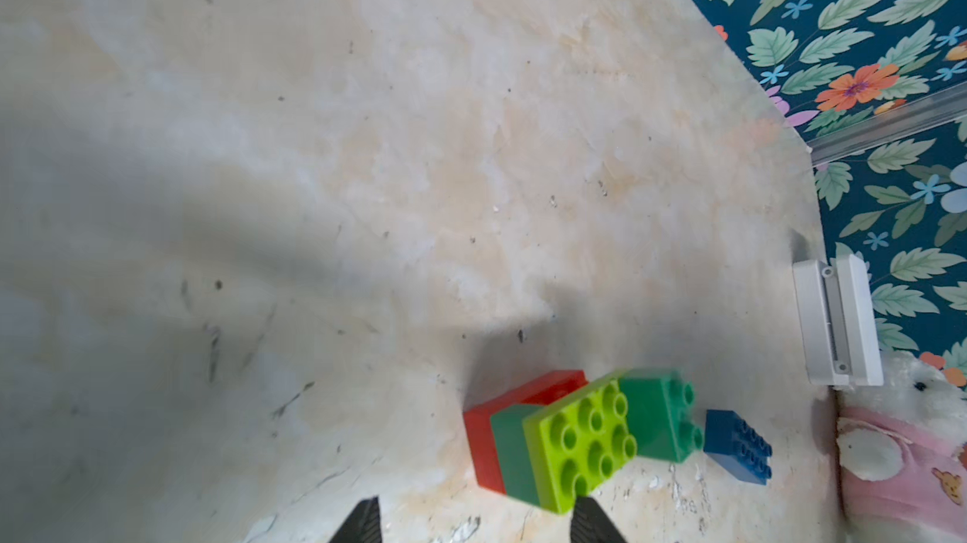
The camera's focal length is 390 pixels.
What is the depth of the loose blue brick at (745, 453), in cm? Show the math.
Actual size: about 6.6 cm
Opposite edges: (706, 420), (771, 475)
Size in the image = sqrt((771 - 706)^2 + (475 - 420)^2) = 85 px
Distance from the camera = focal length * actual size / size in the image = 390 * 6.6 / 85 = 30.3 cm
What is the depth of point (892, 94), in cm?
58.9
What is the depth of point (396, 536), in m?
0.148
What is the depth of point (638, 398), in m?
0.159
